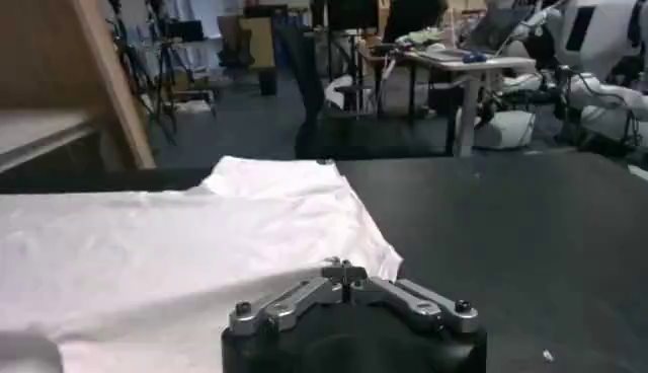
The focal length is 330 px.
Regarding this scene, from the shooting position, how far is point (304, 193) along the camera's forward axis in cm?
42.7

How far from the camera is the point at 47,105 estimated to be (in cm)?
129.2

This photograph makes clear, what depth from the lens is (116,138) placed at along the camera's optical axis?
1.174m

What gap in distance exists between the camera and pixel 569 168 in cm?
45.3

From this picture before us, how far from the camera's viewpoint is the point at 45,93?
4.183 ft

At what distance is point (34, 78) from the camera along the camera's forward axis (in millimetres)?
1250

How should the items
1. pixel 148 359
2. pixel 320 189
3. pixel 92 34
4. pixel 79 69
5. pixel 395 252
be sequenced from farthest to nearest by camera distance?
pixel 79 69
pixel 92 34
pixel 320 189
pixel 395 252
pixel 148 359

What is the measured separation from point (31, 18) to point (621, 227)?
1.716 meters

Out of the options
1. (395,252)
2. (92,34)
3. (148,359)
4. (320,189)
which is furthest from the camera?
(92,34)

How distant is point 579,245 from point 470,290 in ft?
0.426

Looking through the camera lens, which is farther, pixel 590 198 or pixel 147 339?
pixel 590 198

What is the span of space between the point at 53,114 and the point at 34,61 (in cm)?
32.9

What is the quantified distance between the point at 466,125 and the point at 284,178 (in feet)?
4.464

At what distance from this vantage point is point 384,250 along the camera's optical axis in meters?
0.319

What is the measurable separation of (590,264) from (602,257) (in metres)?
0.017

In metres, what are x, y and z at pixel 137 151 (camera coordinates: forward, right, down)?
(1.057, -0.613, -0.127)

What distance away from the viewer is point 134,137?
41.07 inches

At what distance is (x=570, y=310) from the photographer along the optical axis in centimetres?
24.3

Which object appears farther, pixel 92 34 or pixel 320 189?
pixel 92 34

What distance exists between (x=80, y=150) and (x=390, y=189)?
1.120 metres

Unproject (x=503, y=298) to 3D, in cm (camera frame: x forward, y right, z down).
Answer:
(25.7, 13.9, 8.4)

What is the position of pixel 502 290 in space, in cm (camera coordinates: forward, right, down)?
(26.5, 14.2, 8.0)

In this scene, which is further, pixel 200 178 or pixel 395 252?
pixel 200 178
